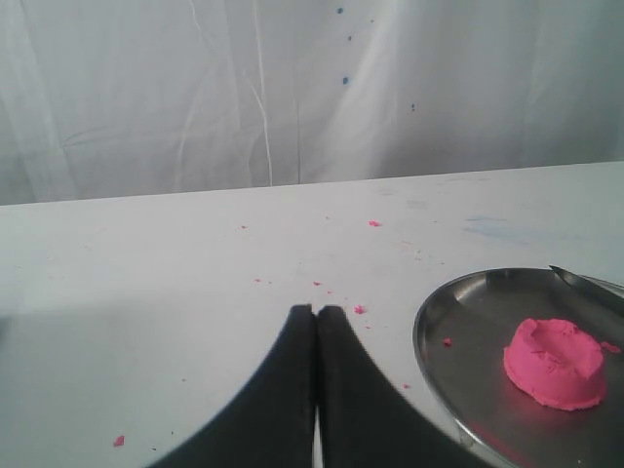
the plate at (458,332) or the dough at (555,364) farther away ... the plate
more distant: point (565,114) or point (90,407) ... point (565,114)
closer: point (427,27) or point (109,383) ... point (109,383)
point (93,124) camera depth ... 0.808 meters
